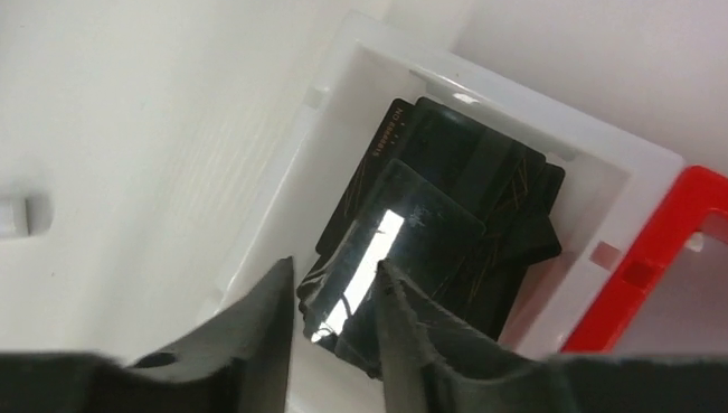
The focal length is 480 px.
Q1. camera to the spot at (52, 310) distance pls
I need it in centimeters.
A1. 33.6 cm

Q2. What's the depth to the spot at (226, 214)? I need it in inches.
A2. 11.3 in

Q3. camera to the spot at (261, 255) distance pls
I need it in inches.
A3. 7.9 in

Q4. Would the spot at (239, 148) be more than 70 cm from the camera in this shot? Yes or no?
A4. No

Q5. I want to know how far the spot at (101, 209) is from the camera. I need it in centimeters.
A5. 32.0 cm

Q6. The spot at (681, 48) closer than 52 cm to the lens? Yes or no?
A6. Yes

